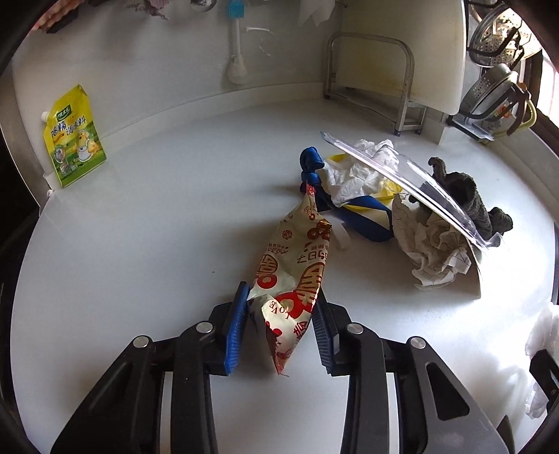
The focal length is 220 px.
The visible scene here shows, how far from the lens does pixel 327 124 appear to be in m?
0.310

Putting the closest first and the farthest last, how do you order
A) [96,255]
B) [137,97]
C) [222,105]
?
[96,255] → [137,97] → [222,105]

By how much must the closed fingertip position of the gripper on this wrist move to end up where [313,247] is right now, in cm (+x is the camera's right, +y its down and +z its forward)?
(2.1, -2.6, 0.0)

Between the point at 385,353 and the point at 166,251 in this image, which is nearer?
the point at 385,353

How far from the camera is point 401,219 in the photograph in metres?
0.123

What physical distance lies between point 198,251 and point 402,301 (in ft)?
0.506

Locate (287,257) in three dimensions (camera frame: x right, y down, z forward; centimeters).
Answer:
(0.5, 1.5, 13.3)

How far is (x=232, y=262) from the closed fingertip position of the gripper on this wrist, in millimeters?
42

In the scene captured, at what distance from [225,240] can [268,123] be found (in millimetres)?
237

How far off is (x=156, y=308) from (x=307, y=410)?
0.385 feet

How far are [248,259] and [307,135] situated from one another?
21.2 centimetres

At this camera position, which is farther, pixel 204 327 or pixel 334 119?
pixel 334 119

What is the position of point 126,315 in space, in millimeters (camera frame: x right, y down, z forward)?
(-114, 61, 120)

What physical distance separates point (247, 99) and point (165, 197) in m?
0.289

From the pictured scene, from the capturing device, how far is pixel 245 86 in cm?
34.7

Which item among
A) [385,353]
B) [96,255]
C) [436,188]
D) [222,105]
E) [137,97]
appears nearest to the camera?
[385,353]

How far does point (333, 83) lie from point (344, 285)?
44.7 cm

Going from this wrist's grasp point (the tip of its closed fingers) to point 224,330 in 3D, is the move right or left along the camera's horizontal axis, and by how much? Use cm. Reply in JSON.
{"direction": "left", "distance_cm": 2.2}

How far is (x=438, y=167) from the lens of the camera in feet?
0.333

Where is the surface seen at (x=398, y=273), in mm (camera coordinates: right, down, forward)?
(87, 29, 139)

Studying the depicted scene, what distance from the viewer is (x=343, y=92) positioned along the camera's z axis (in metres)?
0.371

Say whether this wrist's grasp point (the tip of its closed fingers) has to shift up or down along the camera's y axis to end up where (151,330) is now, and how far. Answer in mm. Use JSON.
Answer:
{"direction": "down", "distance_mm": 31}

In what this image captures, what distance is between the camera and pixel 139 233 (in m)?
0.171

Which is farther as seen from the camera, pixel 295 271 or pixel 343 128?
pixel 343 128

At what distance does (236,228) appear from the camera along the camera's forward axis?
0.560 feet

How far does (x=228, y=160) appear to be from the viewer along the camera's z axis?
240 mm

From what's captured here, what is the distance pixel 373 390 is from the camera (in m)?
0.046
